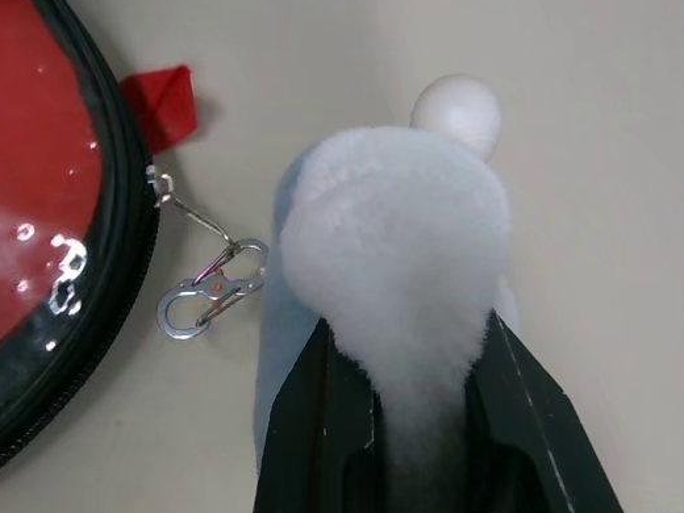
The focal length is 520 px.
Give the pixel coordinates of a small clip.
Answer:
(207,303)

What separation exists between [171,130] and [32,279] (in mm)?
60

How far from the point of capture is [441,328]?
70mm

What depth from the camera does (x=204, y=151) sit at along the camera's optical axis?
166 millimetres

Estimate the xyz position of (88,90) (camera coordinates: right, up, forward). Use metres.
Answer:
(-0.072, 0.047, 0.146)

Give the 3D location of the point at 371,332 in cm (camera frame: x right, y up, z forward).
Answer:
(0.4, -1.0, 6.9)

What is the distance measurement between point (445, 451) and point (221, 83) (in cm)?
14.6

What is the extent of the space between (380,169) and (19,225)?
0.354ft

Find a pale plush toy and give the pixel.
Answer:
(390, 247)

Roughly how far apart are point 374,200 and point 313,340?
0.022 meters

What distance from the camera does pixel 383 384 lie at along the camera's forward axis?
0.222 feet

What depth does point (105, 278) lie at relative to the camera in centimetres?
13.7

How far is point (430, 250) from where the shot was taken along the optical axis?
0.071m

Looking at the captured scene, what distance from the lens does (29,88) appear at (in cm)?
14.0

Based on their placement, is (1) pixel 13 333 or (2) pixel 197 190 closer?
(1) pixel 13 333

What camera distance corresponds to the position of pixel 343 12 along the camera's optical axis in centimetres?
20.4

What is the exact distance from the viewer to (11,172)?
0.446ft

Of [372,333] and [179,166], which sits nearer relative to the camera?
[372,333]
